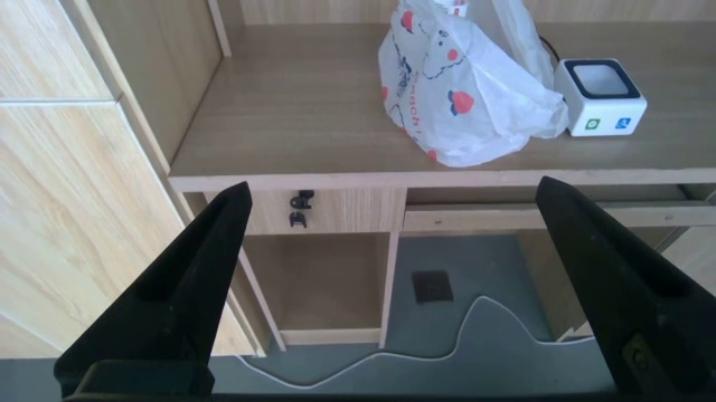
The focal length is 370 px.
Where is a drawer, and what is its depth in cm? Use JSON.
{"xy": [349, 210], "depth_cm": 55.1}
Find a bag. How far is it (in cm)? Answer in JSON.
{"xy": [471, 99], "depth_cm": 39.7}
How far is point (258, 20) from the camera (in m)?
0.75
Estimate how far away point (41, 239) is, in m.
0.56
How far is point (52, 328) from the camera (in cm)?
77.7
